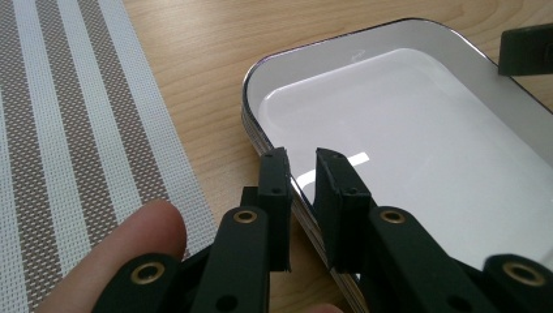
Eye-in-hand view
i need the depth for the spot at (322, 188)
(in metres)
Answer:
roughly 0.086 m
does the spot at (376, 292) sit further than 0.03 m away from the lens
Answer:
yes
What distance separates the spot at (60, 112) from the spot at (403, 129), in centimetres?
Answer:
roughly 18.2 cm
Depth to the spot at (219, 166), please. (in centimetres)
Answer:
roughly 14.1 cm
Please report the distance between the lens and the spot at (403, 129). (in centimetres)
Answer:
roughly 16.2 cm
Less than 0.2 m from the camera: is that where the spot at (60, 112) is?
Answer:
yes
